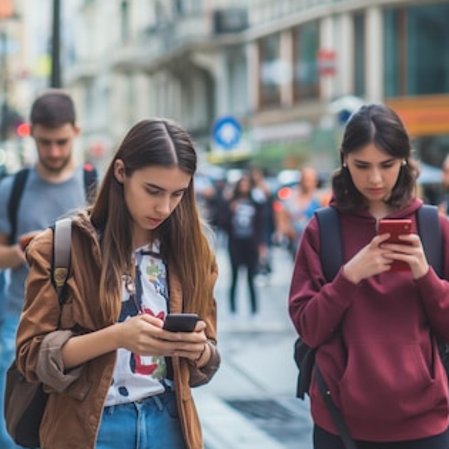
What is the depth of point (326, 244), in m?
4.625
